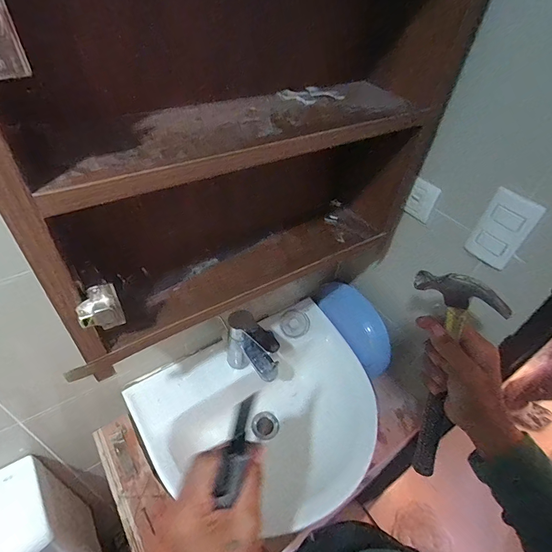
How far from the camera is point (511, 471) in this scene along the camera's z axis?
37.8 centimetres

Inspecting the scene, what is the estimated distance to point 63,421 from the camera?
788 mm

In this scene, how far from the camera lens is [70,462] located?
0.780m

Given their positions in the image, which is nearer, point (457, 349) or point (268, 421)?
point (457, 349)

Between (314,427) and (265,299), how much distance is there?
1.023ft

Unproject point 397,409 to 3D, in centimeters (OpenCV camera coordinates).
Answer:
(27.2, 29.9, 77.1)

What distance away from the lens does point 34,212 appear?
25.6 centimetres

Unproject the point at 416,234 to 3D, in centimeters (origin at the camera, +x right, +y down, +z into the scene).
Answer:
(26.2, -7.8, 64.0)

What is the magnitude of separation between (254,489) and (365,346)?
493mm

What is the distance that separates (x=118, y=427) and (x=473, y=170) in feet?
2.832

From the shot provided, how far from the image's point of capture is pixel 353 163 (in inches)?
23.87

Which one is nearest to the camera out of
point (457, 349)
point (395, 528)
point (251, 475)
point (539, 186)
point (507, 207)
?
point (251, 475)

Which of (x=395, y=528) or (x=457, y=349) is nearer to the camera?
(x=457, y=349)

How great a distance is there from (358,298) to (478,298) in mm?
405

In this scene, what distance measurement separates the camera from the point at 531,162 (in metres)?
0.483

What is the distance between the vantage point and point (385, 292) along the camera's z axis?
754 millimetres

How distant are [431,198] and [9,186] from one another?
22.32 inches

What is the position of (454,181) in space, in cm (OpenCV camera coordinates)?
(35.9, -19.0, 69.1)

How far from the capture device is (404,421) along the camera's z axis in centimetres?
74.9

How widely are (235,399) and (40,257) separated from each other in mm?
598

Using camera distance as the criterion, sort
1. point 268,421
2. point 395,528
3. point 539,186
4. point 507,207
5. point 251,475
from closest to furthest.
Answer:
1. point 251,475
2. point 507,207
3. point 539,186
4. point 268,421
5. point 395,528

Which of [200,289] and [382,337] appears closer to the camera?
[200,289]

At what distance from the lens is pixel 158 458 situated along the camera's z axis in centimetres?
61.1
